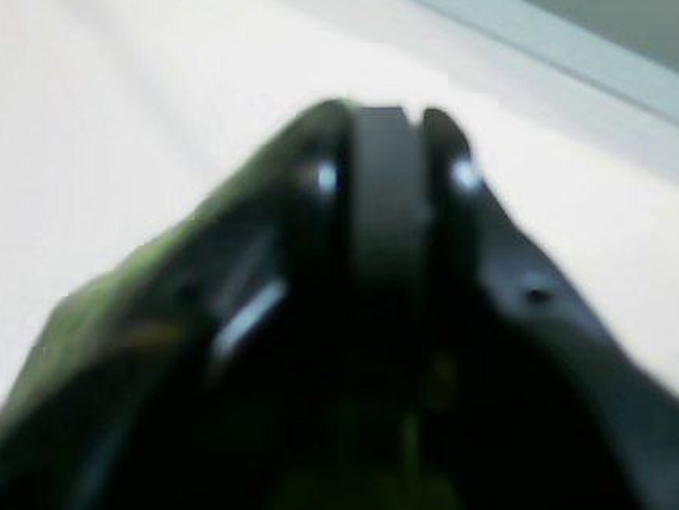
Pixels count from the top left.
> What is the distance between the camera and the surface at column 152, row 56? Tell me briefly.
About 0.448 m from the camera.
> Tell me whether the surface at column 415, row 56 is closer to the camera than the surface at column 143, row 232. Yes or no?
No
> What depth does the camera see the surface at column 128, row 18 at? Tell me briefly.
About 0.462 m from the camera.
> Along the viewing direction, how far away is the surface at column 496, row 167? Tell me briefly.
About 0.478 m from the camera.
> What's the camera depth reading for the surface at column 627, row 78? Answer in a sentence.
The surface at column 627, row 78 sits about 0.585 m away.
